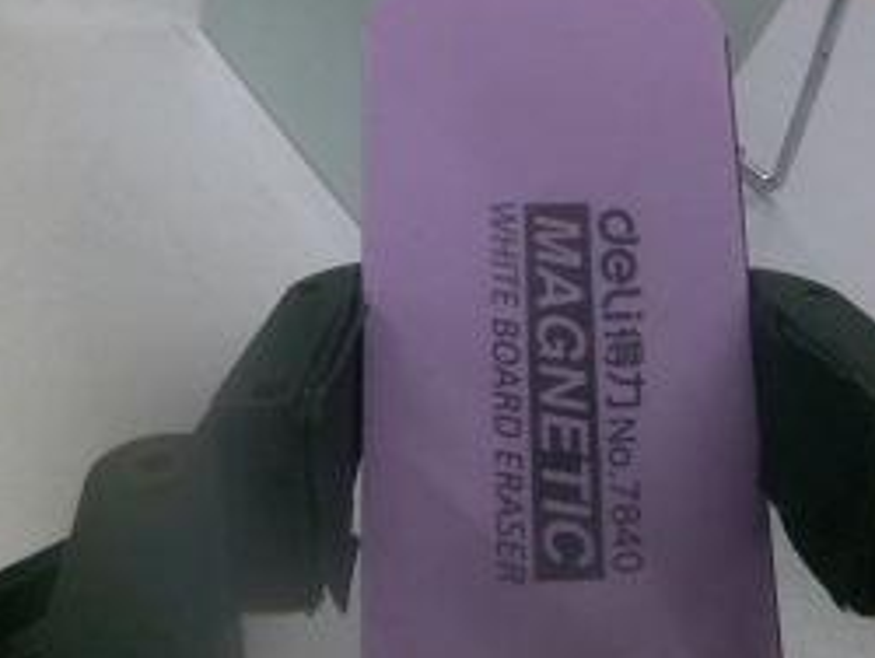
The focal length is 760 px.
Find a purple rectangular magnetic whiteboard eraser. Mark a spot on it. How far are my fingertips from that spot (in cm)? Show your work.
Where the fingertips would meet: at (545, 320), depth ≈ 11.2 cm
Purple rectangular magnetic whiteboard eraser: at (565, 523), depth ≈ 7.8 cm
Ahead = object depth - fingertip depth = 7.8 - 11.2 = -3.4 cm
Right of the fingertips ≈ -0.1 cm
Down from the fingertips ≈ 1.9 cm
Straight-line distance = √(ahead² + right² + down²) = √((-3.4)² + (-0.1)² + 1.9²) = 3.9 cm
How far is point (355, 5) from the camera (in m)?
0.236
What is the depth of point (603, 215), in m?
0.084
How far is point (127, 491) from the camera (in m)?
0.061
